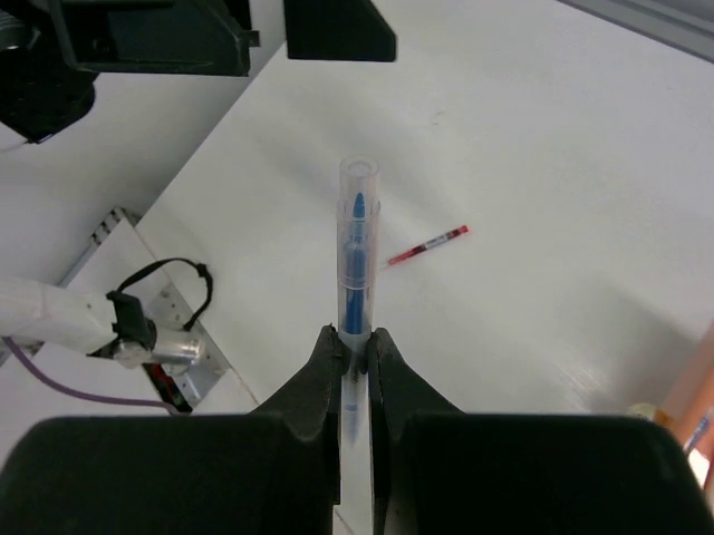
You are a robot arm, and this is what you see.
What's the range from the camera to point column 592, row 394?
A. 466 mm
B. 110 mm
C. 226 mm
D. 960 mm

A

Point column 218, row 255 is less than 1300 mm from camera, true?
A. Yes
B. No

A

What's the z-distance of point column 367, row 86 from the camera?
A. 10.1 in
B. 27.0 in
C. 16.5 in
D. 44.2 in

B

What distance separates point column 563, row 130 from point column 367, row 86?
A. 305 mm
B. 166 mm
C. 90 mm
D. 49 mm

A

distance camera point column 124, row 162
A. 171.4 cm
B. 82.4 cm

B

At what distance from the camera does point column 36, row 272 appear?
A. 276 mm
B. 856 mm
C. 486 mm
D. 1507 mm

B

